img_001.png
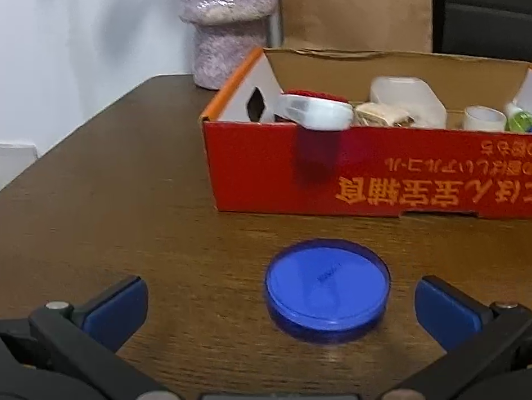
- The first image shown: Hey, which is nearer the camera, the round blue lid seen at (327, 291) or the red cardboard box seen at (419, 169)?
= round blue lid
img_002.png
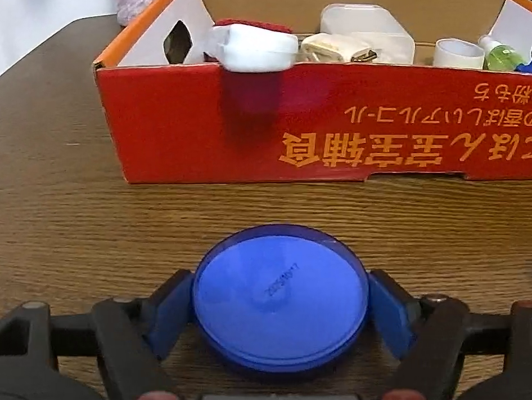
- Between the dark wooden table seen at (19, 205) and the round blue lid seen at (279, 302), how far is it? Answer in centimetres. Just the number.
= 17.3
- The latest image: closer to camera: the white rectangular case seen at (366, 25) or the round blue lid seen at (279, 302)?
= round blue lid
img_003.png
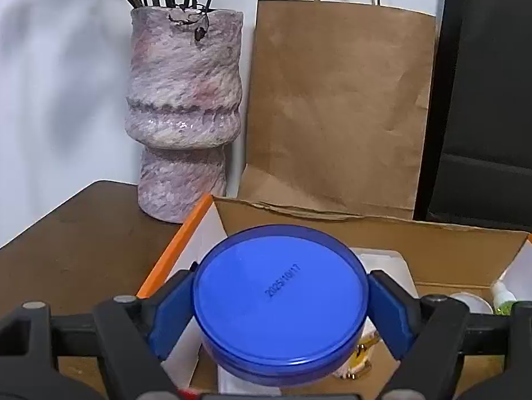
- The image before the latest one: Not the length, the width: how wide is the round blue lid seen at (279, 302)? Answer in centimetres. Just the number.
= 6.2
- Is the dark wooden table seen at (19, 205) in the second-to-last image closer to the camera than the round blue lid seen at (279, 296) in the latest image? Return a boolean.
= false
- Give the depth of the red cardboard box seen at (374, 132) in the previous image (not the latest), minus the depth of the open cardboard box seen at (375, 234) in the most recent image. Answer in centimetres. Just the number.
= -19.1
